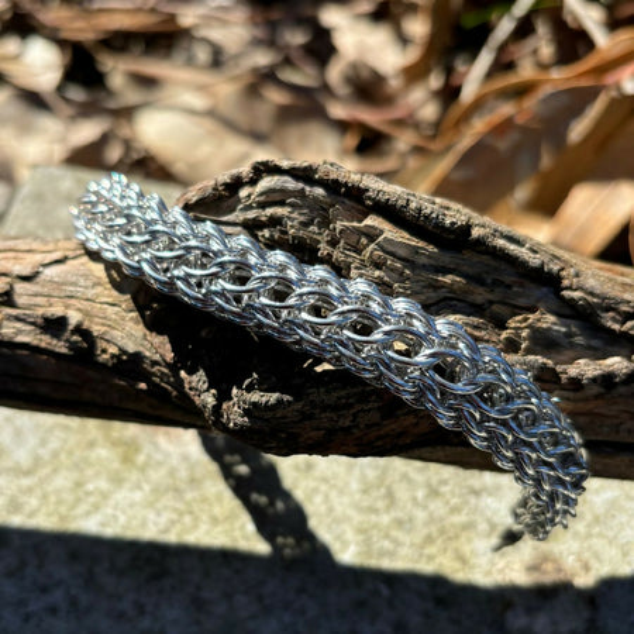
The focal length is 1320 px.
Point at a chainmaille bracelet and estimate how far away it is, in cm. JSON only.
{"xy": [350, 338], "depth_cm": 19.2}
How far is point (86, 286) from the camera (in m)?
0.21
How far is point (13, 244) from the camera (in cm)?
21.7
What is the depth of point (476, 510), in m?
0.24
